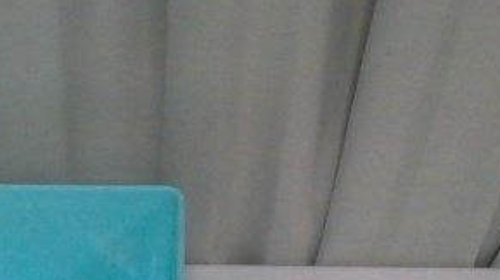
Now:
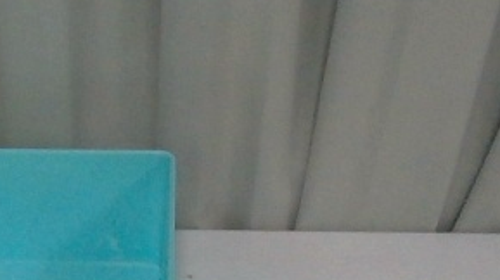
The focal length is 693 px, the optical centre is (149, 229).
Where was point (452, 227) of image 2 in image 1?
[492, 261]
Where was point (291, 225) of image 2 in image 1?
[312, 259]
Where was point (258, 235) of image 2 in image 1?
[276, 271]
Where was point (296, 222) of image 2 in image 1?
[318, 256]
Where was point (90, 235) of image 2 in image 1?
[88, 278]
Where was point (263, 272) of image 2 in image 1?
out of view
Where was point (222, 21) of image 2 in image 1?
[239, 37]
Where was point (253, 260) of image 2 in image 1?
out of view
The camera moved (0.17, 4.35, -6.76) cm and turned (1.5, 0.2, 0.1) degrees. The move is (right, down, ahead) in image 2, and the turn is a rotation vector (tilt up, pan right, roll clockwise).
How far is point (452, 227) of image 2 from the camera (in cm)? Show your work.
In image 1: (492, 261)
Lens distortion: small
With the camera's turn undone = (492, 261) rotated by (-1.5, -0.2, -0.1) degrees = (490, 279)
Shift in y = 279 - 227 = 52 px
Pixels from centre = 279 - 229 = 50 px
Depth = (focal length × move down - pixels from centre × move ahead) / shift = (693 × 4.35 - 50 × (-6.76)) / 52 = (3014.55 - (-338)) / 52 = 3352.55 / 52 = 64.5 cm
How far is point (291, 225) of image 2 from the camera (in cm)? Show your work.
In image 1: (312, 259)
Lens distortion: small
With the camera's turn undone = (312, 259) rotated by (-1.5, -0.2, -0.1) degrees = (310, 277)
Shift in y = 277 - 225 = 52 px
Pixels from centre = 277 - 229 = 48 px
Depth = (focal length × move down - pixels from centre × move ahead) / shift = (693 × 4.35 - 48 × (-6.76)) / 52 = (3014.55 - (-324.48)) / 52 = 3339.03 / 52 = 64.2 cm
